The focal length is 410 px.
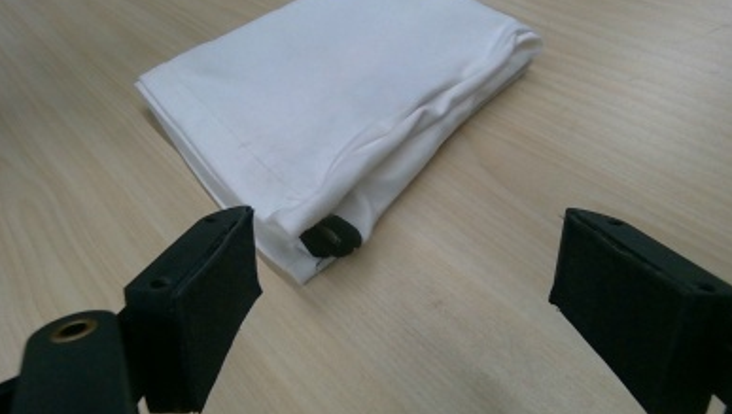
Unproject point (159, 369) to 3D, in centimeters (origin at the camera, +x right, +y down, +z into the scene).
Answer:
(-3.4, 2.7, 6.8)

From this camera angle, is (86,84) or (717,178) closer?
(717,178)

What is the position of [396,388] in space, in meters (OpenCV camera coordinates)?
(0.011, 0.066, 0.151)

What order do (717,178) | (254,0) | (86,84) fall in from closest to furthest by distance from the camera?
(717,178), (86,84), (254,0)

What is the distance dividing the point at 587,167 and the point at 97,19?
0.384m

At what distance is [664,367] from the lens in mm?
69

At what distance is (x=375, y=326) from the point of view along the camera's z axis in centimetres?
16.4

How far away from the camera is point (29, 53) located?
32.1cm

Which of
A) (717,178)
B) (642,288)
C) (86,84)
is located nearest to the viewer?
(642,288)

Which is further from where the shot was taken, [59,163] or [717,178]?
[59,163]

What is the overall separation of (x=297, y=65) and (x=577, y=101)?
6.11 inches

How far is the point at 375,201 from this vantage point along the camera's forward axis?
183mm

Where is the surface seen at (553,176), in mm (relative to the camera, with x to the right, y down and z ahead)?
(88, -14, 193)

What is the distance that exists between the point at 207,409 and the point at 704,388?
15.3cm

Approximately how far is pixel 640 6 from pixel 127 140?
33.0 cm

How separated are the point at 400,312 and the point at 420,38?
151mm

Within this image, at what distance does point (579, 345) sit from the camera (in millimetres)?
151

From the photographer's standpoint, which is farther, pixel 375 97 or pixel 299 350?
pixel 375 97

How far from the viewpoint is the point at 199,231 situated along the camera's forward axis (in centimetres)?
8.4

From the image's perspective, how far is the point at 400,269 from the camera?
17.7 centimetres

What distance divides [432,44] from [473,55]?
2.5 cm

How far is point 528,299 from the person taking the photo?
0.162 m

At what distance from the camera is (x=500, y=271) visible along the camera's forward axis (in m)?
0.170
